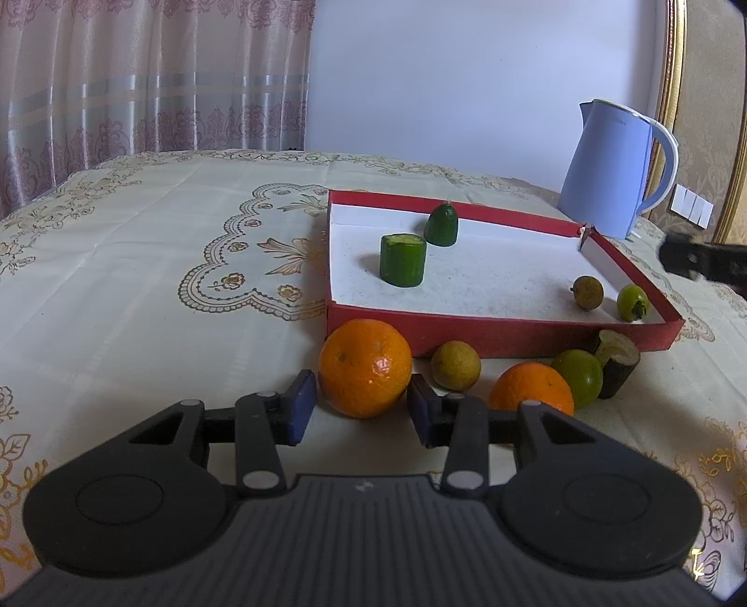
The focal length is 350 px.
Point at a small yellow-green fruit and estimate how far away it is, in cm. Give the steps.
Position in the image: (455, 364)
Opposite edges: (435, 350), (476, 382)
Apparent size = √((476 − 435)² + (382 − 350)²) = 52 px
True size ≈ 2.7 cm
Depth = focal length × true size ÷ apparent size = 350 × 2.7 ÷ 52 = 18.2 cm
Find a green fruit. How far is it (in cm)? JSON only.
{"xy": [579, 377], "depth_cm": 15.8}
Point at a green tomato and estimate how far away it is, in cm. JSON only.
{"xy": [632, 302], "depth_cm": 24.3}
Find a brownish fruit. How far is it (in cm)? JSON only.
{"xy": [587, 292], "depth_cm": 25.2}
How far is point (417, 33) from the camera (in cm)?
91.1
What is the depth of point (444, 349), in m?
0.172
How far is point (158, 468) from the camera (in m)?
0.057
